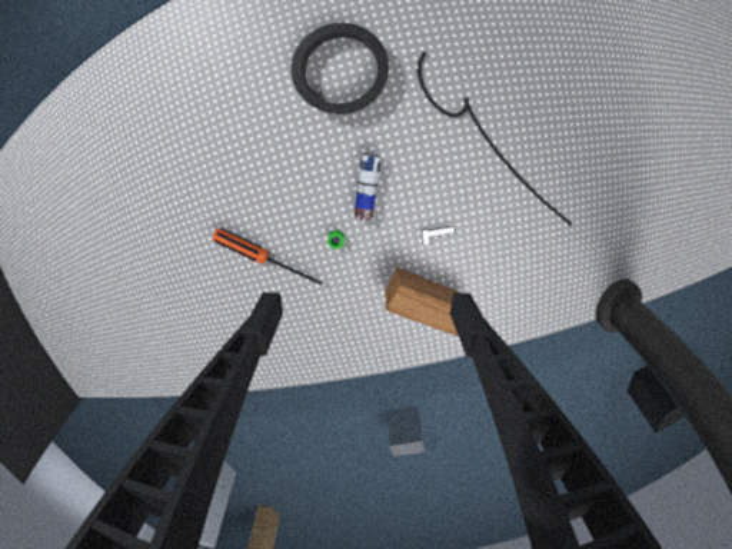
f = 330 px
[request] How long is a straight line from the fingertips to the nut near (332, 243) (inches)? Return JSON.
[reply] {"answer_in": 10}
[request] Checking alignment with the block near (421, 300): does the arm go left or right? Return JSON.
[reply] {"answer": "right"}
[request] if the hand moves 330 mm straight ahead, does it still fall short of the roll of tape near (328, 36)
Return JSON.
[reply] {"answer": false}
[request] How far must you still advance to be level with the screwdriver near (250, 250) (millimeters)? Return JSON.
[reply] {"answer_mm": 240}
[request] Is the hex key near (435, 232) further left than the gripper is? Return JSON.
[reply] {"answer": false}
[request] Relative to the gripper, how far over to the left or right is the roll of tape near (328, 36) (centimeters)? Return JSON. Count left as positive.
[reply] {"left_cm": 4}
